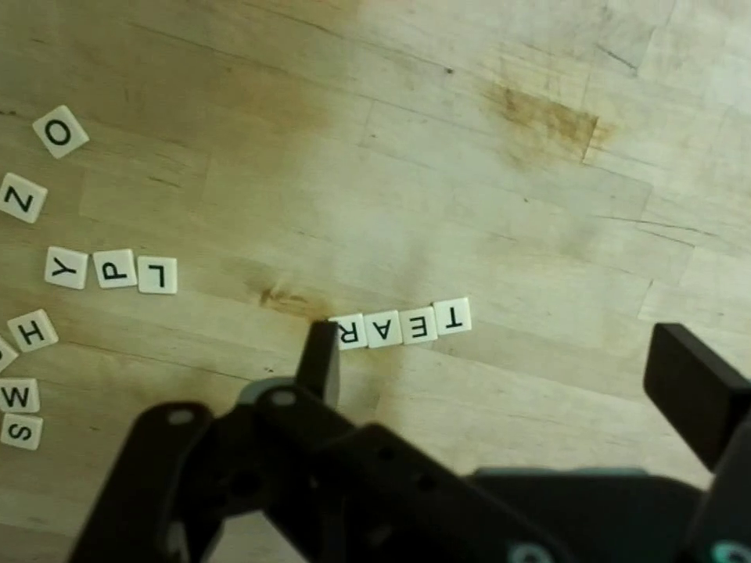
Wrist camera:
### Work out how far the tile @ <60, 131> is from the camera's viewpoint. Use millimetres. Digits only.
272

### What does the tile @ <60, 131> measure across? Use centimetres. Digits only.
1.9

